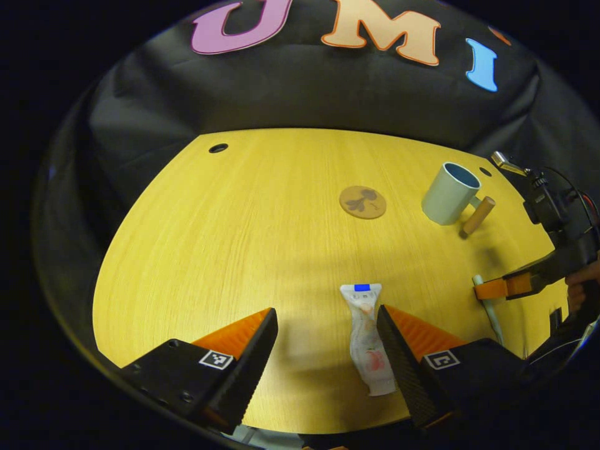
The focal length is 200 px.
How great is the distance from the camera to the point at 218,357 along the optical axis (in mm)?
68

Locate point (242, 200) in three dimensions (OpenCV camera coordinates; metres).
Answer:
(-0.097, -0.046, 0.325)

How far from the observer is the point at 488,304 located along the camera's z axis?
0.543 ft

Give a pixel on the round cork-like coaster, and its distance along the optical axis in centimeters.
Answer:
(362, 202), 32.0 centimeters

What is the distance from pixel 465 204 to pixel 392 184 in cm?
16.0

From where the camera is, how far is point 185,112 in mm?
436

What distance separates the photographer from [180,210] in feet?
1.02

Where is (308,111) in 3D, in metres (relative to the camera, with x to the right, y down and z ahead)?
(0.011, -0.366, 0.486)

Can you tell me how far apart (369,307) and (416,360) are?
0.393 ft

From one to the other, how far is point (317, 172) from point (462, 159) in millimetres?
515

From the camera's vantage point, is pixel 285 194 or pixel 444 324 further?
pixel 285 194

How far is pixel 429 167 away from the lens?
16.59 inches

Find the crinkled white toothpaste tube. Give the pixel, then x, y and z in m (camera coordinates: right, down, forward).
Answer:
(365, 337), at (0.061, 0.127, 0.161)

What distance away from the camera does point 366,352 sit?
150 millimetres

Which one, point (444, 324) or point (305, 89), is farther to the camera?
point (305, 89)

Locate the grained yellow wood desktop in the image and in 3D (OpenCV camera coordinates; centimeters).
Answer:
(229, 250), at (-9.8, 3.8, 26.2)

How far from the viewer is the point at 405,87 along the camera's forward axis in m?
0.38

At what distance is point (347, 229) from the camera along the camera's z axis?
0.29 m

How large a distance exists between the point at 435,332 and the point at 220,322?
214mm

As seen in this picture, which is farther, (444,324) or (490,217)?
(490,217)
